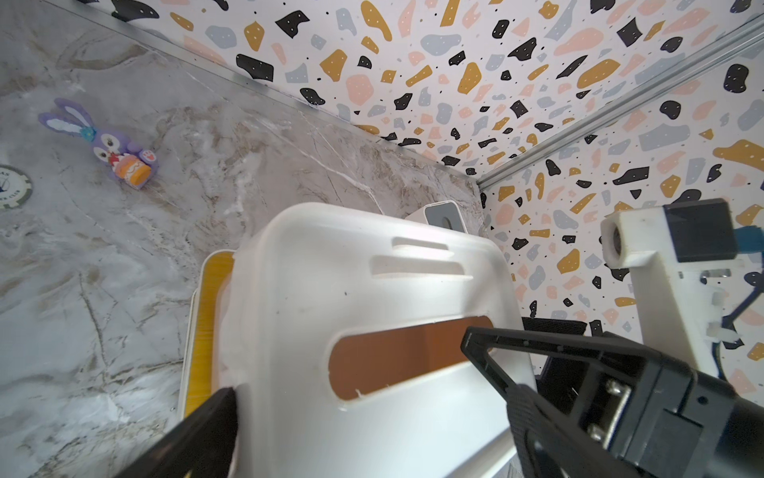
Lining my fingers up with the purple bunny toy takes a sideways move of 0.256 meters left.
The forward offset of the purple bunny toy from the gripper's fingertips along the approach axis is 0.226 meters.
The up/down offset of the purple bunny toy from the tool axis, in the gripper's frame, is 0.035 meters up.
